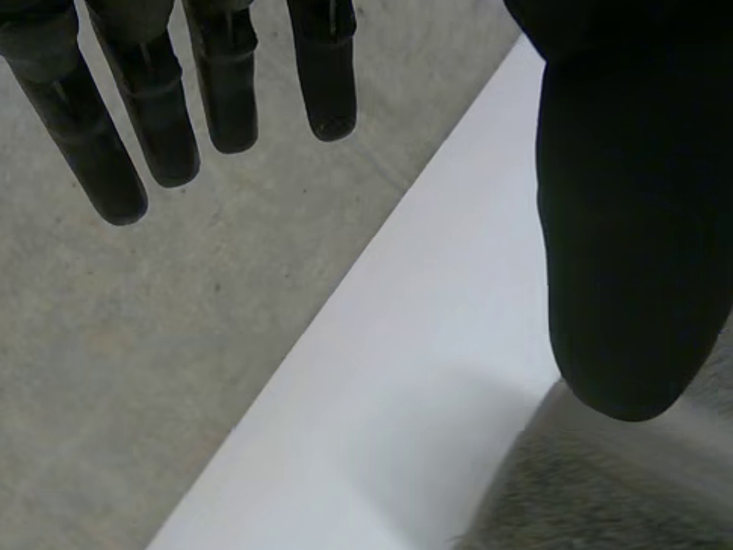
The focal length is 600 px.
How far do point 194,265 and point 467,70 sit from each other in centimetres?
36.4

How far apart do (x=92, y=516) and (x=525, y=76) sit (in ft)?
1.982

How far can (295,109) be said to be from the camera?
1.963 feet

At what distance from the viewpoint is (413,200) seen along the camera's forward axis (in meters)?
0.618

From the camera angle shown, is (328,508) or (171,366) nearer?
(328,508)

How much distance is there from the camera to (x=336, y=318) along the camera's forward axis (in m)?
0.575

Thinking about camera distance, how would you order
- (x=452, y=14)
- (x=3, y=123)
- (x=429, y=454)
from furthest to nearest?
(x=452, y=14), (x=3, y=123), (x=429, y=454)

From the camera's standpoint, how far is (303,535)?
381mm

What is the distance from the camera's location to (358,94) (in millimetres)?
624

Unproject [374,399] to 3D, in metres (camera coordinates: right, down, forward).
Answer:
(0.005, 0.091, 0.427)

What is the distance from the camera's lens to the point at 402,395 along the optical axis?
40.1 cm

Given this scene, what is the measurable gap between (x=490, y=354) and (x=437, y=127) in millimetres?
364

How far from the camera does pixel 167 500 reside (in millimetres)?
575

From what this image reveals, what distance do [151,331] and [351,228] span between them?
228mm

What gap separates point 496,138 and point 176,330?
35.2 cm

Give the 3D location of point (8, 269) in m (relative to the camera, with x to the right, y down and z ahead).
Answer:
(-0.318, -0.005, 0.508)

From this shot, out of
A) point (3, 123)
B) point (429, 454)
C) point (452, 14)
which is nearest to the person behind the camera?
point (429, 454)

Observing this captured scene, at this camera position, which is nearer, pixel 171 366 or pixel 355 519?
pixel 355 519

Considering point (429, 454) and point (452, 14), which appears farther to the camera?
point (452, 14)

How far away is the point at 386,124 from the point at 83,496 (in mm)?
483

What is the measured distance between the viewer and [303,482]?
42.5 centimetres

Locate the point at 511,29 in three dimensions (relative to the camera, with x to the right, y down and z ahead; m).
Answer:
(0.160, -0.273, 0.687)

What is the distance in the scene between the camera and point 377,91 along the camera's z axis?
2.069ft
